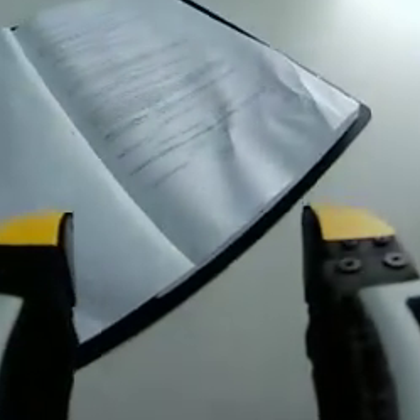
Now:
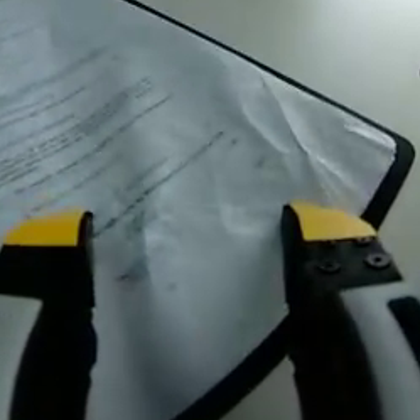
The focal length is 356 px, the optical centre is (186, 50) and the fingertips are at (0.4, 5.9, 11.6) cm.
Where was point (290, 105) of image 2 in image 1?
[304, 78]
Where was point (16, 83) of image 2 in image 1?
[135, 51]
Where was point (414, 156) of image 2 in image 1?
[372, 116]
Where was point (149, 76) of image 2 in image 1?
[222, 55]
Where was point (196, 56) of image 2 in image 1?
[249, 46]
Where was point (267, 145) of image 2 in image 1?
[292, 93]
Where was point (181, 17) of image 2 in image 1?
[234, 20]
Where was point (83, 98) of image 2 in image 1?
[182, 64]
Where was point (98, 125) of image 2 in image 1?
[196, 79]
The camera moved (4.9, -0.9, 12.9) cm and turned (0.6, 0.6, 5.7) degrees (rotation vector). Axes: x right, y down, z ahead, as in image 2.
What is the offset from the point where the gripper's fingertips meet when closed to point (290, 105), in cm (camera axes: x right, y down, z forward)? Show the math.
Match in image 1: (304, 78)
Lens distortion: small
Without the rotation = (304, 78) rotated by (-0.6, -0.6, -5.7) degrees = (302, 70)
Shift in y = 70 - 105 = -35 px
Pixels from centre = 70 - 50 = 20 px
Depth = (focal length × move down - pixels from centre × move ahead) / shift = (356 × (-0.9) - 20 × 12.9) / (-35) = (-320.4 - 258) / (-35) = -578.4 / (-35) = 16.5 cm
Right of the camera ≈ 5.0 cm
Down from the camera ≈ 2.6 cm
Offset = (right, down, depth) - fingertips = (5.0, 2.6, 16.5) - (0.4, 5.9, 11.6) = (4.6, -3.3, 4.9) cm
Between the fingers? no
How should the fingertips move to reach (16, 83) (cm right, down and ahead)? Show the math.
Match in image 1: (135, 51)
Lens distortion: too large to triangulate
Depth ≈ 18.6 cm
Right of the camera ≈ -9.7 cm
Down from the camera ≈ 1.9 cm
Offset = (right, down, depth) - fingertips = (-9.7, 1.9, 18.6) - (0.4, 5.9, 11.6) = (-10.1, -4.0, 7.0) cm
Between the fingers? no
